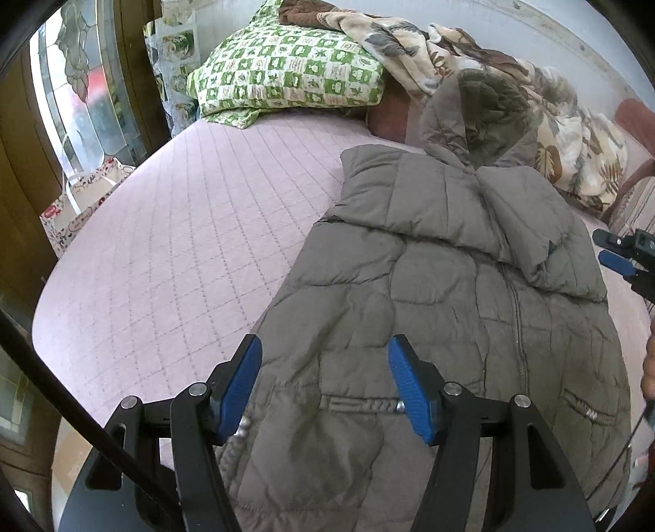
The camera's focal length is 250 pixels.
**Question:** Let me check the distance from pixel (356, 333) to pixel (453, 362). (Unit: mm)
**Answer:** 89 mm

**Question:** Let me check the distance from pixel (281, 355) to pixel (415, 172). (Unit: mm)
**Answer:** 289 mm

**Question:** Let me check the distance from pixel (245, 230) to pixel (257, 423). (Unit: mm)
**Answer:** 240 mm

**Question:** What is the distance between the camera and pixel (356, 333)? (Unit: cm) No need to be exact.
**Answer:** 21 cm

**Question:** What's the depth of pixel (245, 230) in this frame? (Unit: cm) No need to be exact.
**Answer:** 32 cm

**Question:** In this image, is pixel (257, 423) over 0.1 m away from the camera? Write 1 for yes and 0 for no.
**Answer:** 1

